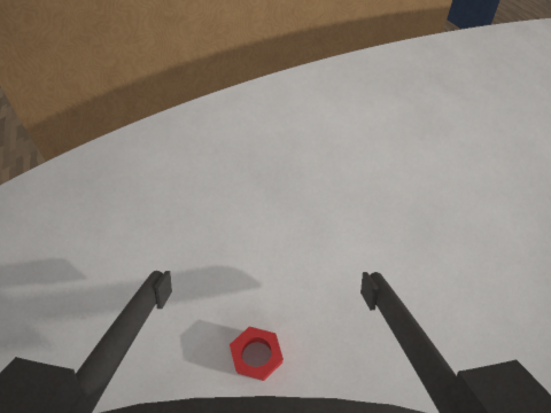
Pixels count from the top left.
Prompt: Would you say the nut at (x=248, y=340) sits under 20 cm away from the camera?
(A) No
(B) Yes
Response: (B)

Prompt: Relative to the camera, is the point at (x=77, y=7) nearer than the point at (x=47, y=173)?
(A) Yes
(B) No
Response: (B)

Prompt: Estimate, in the real 3D scene, the distance from the point at (x=502, y=238) to the nut at (x=248, y=340).
(A) 28 cm
(B) 55 cm
(C) 15 cm
(D) 105 cm
Response: (C)

Prompt: the depth at the point at (x=398, y=102)?
(A) 5 cm
(B) 49 cm
(C) 23 cm
(D) 11 cm
Response: (C)

Prompt: Estimate the distance between the camera and the point at (x=470, y=213).
(A) 18 cm
(B) 13 cm
Response: (A)

